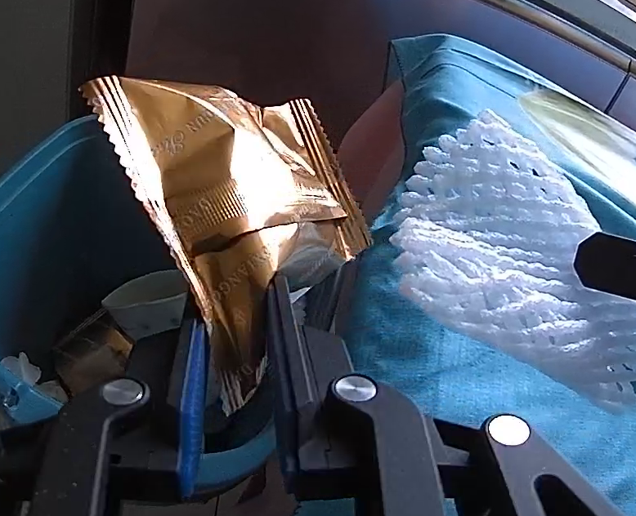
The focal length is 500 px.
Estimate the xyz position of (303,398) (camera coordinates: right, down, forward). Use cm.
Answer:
(-0.2, 2.4, 8.3)

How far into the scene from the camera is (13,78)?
52.2 centimetres

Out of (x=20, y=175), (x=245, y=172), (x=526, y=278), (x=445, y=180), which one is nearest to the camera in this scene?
(x=245, y=172)

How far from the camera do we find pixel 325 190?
0.488ft

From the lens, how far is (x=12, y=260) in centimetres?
26.3

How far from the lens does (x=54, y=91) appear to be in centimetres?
54.1

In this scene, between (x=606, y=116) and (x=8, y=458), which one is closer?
(x=8, y=458)

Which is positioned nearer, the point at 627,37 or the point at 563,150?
the point at 563,150

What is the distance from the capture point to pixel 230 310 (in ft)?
0.370

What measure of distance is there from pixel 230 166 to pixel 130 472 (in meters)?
0.080

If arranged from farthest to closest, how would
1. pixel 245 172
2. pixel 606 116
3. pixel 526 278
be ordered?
1. pixel 606 116
2. pixel 526 278
3. pixel 245 172

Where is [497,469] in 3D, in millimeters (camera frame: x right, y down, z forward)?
(28, 33, 69)

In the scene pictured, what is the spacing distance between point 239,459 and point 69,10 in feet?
1.673

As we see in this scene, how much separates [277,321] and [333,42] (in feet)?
1.884

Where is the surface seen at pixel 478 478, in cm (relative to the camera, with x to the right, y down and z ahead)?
(2.7, 3.6, 7.4)

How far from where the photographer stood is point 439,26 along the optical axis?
0.583 m

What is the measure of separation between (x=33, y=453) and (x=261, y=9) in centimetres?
60.1

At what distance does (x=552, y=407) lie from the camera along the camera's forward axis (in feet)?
0.636

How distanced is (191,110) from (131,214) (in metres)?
0.228

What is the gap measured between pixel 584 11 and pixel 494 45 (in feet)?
0.481

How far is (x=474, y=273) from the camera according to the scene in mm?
147

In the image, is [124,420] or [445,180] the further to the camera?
[445,180]

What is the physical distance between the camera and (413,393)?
18.1 centimetres
